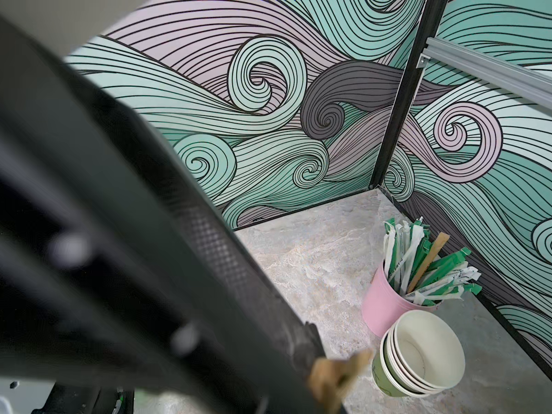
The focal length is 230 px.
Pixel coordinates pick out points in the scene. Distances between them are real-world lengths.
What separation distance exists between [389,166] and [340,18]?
0.424 metres

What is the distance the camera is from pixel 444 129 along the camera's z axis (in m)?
0.521

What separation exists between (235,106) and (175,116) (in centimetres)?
11.7

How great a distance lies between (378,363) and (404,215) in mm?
436

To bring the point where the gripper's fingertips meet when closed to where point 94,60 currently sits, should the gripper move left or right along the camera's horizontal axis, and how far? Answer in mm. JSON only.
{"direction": "left", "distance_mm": 291}

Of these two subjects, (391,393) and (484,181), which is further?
(484,181)

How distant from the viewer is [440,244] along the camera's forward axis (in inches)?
13.82

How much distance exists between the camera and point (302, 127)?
57.2 cm

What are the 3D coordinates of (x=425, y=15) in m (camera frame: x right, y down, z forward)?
(0.333, -0.399, 0.484)

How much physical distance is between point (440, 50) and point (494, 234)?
1.291 feet

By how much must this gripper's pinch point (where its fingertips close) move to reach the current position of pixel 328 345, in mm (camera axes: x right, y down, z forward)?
(95, 205, 358)

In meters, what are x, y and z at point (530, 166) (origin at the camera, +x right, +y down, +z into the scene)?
(0.468, -0.069, 0.384)

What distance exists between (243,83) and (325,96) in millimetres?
193

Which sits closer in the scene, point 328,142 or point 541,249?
point 541,249

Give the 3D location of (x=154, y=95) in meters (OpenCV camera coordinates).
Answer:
(-0.217, -0.189, 0.439)

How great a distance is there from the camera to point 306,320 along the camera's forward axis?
0.482 metres

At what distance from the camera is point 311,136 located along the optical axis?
59.5 cm

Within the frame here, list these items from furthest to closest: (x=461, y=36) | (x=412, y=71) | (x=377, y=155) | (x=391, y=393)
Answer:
(x=377, y=155), (x=412, y=71), (x=461, y=36), (x=391, y=393)

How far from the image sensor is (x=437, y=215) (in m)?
0.586

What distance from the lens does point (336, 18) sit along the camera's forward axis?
44.3cm

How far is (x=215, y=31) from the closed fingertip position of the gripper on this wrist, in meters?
0.463

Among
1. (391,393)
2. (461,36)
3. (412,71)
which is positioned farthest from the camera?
(412,71)

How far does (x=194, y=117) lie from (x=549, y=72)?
621 mm

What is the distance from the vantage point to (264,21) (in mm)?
414

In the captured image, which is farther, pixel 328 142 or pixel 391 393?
pixel 328 142

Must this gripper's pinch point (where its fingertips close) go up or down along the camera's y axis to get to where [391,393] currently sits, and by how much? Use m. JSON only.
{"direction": "down", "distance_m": 0.243}

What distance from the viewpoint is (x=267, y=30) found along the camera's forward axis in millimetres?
423
